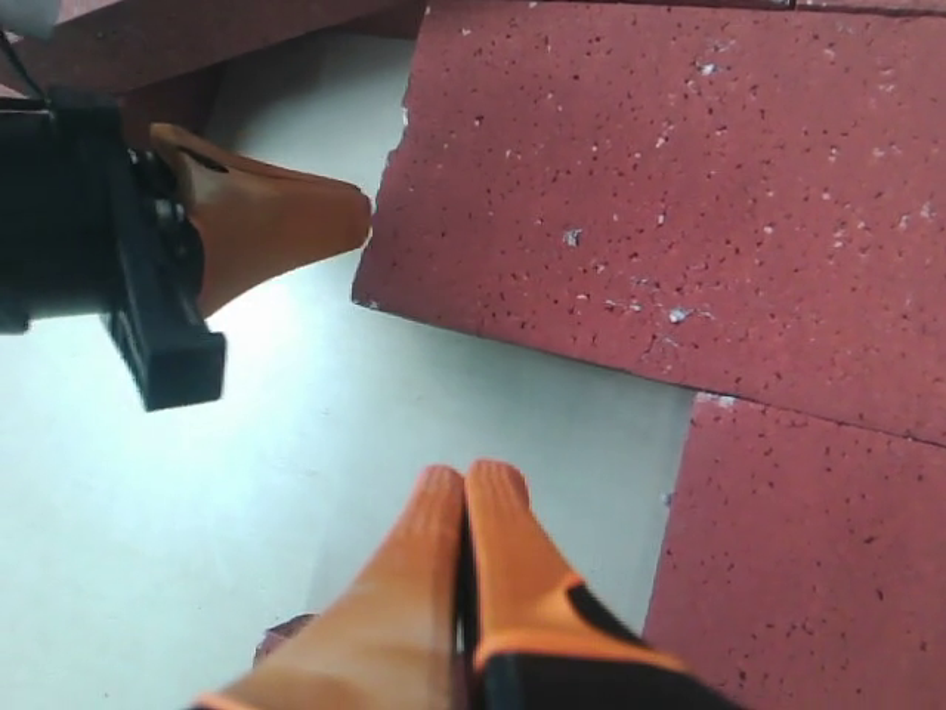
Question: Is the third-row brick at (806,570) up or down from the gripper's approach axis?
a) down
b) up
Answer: a

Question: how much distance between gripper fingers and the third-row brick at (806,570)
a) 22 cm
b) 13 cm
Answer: b

